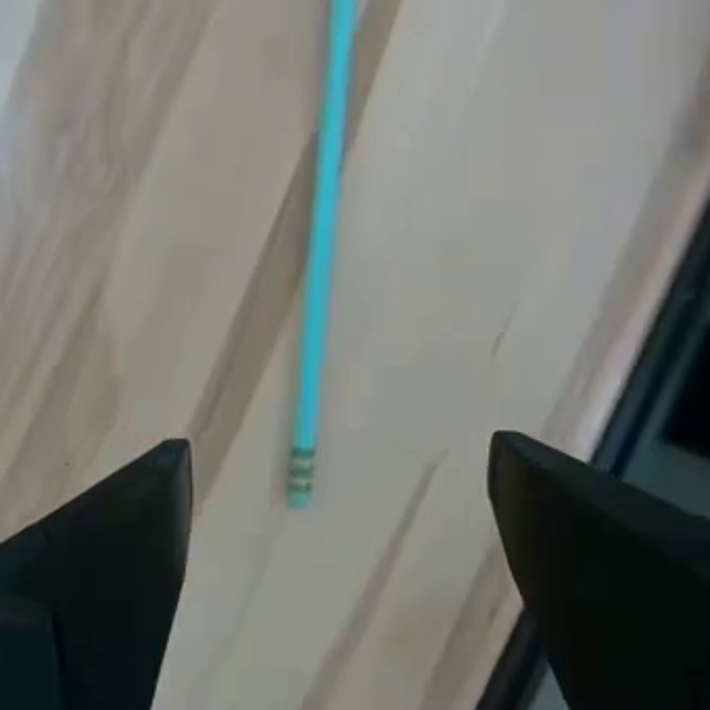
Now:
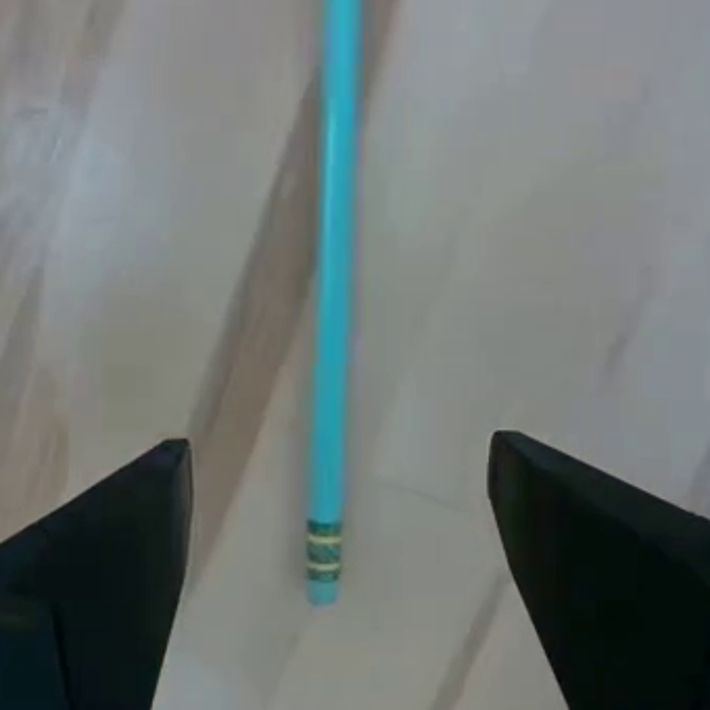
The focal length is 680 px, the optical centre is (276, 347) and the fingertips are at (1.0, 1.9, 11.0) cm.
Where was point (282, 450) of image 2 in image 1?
[275, 394]
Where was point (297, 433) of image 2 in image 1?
[287, 384]
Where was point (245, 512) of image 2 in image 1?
[246, 442]
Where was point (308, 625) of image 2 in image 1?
[287, 525]
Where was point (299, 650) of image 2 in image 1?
[280, 545]
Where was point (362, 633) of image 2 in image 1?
[325, 529]
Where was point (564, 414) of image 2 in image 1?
[465, 379]
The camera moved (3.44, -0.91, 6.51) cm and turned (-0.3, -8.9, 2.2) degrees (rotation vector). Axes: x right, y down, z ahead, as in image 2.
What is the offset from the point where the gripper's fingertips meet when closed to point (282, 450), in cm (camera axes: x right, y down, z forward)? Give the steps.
Same point in image 1: (275, 394)
Lens distortion: small
Corrected for the turn = (275, 394) rotated by (0.3, 8.9, -2.2) degrees = (383, 389)
Disparity in x = 383 − 282 = 101 px
Pixels from centre = 383 − 276 = 107 px
Depth = (focal length × move right − pixels from centre × move ahead) ÷ disparity = (680 × 3.44 − 107 × 6.51) ÷ 101 = (2339.2 − 696.57) ÷ 101 = 1642.63 ÷ 101 = 16.3 cm
Right of the camera = (x − centre x) × depth ÷ focal length = (282 − 276) × 16.3 ÷ 680 = 0.1 cm
Down from the camera = (y − centre y) × depth ÷ focal length = (450 − 347) × 16.3 ÷ 680 = 2.5 cm
Offset = (right, down, depth) − fingertips = (0.1, 2.5, 16.3) − (1.0, 1.9, 11.0) = (-0.9, 0.6, 5.3) cm
Between the fingers? no
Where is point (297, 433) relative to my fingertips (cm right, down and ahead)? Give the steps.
Same point in image 1: (287, 384)
Lens distortion: small
Corrected for the turn = (287, 384) rotated by (0.3, 8.9, -2.2) degrees = (395, 378)
Disparity in x = 395 − 297 = 98 px
Pixels from centre = 395 − 276 = 119 px
Depth = (focal length × move right − pixels from centre × move ahead) ÷ disparity = (680 × 3.44 − 119 × 6.51) ÷ 98 = (2339.2 − 774.69) ÷ 98 = 1564.51 ÷ 98 = 16.0 cm
Right of the camera = (x − centre x) × depth ÷ focal length = (297 − 276) × 16.0 ÷ 680 = 0.5 cm
Down from the camera = (y − centre y) × depth ÷ focal length = (433 − 347) × 16.0 ÷ 680 = 2.0 cm
Offset = (right, down, depth) − fingertips = (0.5, 2.0, 16.0) − (1.0, 1.9, 11.0) = (-0.5, 0.1, 5.0) cm
Between the fingers? no
